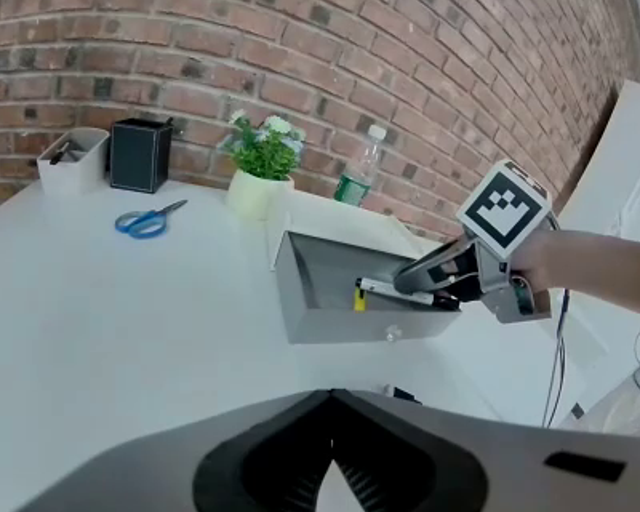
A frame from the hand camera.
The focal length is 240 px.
the surface at (x=509, y=191) vs the surface at (x=368, y=352) nearer camera	the surface at (x=509, y=191)
dist the surface at (x=279, y=293) to the surface at (x=365, y=55)	0.517 m
the surface at (x=402, y=96) camera range	0.504 m
camera-to-surface at (x=493, y=111) distance	0.574 m
distance from camera to the surface at (x=365, y=55)	0.430 m
depth of the surface at (x=530, y=271)	0.202 m
the surface at (x=279, y=293) depth from viewpoint	0.296 m
